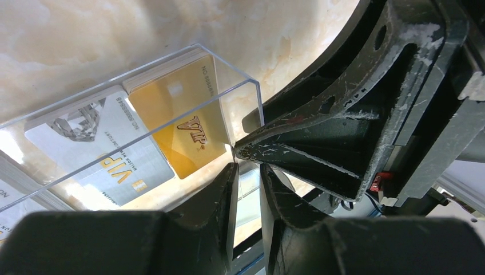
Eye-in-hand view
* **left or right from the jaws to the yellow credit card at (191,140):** left
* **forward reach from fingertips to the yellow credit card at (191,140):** 3 centimetres
